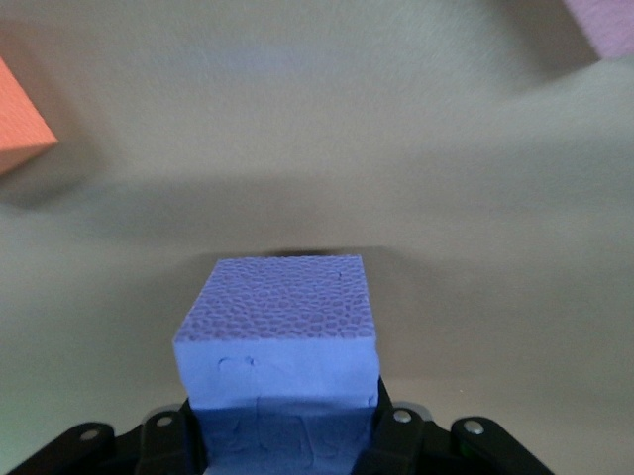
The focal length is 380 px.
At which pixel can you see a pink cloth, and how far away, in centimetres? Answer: I can't see the pink cloth here.
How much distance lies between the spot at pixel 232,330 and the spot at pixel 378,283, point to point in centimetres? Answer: Estimated: 9.9 centimetres.
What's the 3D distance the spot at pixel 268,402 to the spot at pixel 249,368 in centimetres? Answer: roughly 1.3 centimetres
